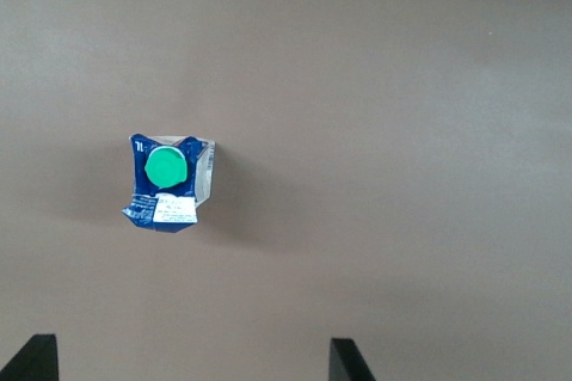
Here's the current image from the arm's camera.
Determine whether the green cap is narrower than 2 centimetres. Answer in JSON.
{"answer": false}
